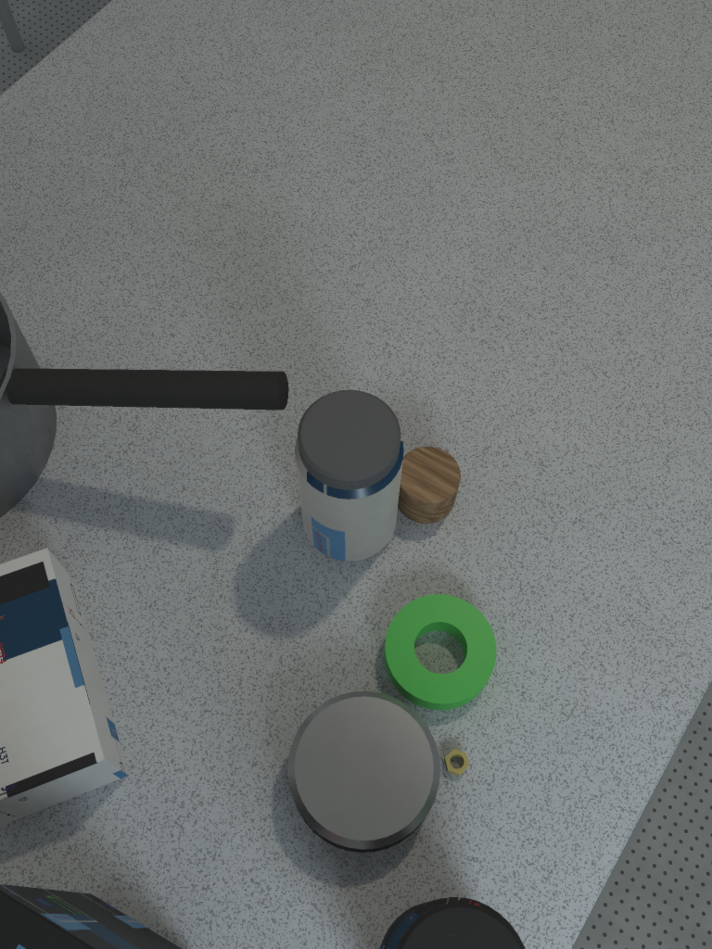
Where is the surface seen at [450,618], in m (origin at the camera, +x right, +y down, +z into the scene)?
(0.057, 0.088, 0.571)

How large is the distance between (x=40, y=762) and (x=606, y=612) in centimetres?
34.6

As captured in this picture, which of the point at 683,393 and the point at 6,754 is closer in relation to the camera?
the point at 6,754

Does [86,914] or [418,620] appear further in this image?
[418,620]

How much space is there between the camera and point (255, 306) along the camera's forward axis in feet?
2.27

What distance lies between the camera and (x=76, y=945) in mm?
362

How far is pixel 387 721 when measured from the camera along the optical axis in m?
0.53

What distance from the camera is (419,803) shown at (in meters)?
0.51

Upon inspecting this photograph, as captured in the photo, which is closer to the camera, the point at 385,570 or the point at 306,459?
the point at 306,459

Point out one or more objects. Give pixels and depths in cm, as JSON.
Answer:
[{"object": "cylinder", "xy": [428, 485], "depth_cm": 59.2}, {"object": "jar", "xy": [349, 474], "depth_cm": 49.6}]

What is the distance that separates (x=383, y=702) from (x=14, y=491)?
278 millimetres

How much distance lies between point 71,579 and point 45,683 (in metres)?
0.09

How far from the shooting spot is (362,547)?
0.58m

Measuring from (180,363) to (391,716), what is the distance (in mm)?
297

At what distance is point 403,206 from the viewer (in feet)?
2.41

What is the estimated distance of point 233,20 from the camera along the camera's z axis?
0.82m

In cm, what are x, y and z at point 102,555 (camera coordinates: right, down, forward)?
(-16.5, 5.3, 60.7)

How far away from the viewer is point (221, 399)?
527mm
